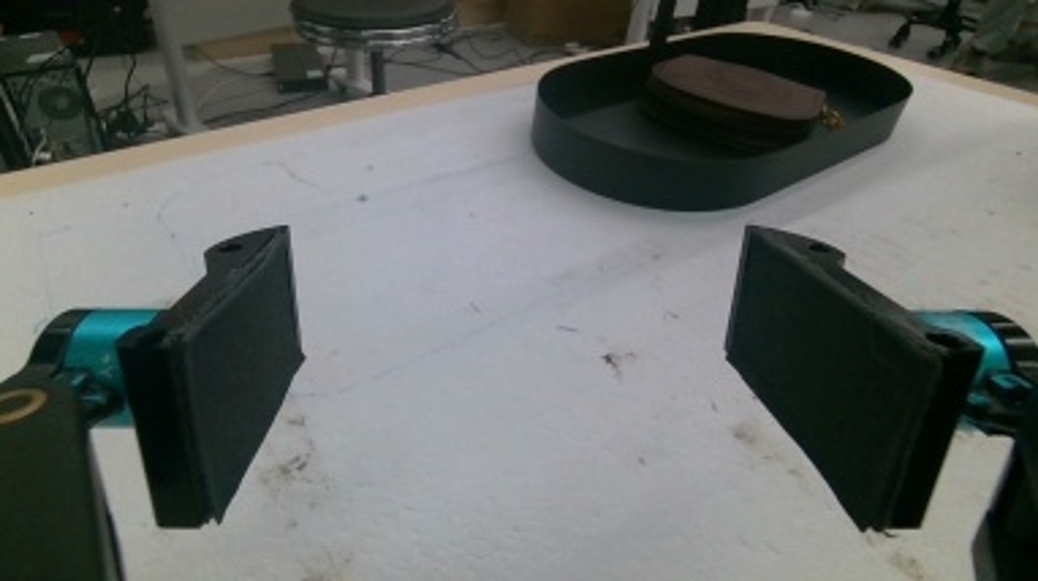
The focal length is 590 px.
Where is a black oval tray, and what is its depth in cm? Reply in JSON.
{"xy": [656, 166], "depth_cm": 30.2}
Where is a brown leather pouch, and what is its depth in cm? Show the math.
Pixel: (724, 101)
Endpoints: (650, 79), (811, 129)
Apparent span = √((811 − 650)² + (129 − 79)²) = 169 px
Actual span ≈ 10.3 cm
Depth = focal length × actual span ÷ apparent span = 590 × 10.3 ÷ 169 = 36.0 cm
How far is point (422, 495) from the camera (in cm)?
17.7
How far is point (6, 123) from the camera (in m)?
1.208
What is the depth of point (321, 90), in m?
2.087
